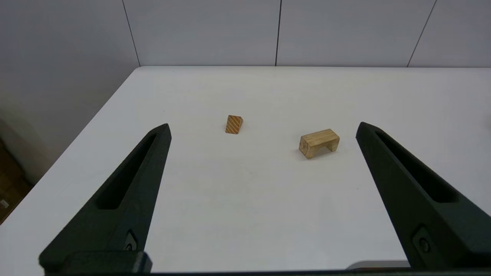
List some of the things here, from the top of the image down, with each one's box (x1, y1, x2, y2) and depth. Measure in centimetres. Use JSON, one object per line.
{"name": "small wooden block", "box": [226, 115, 243, 134], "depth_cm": 46.9}
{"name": "small wooden block", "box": [299, 129, 339, 159], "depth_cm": 40.1}

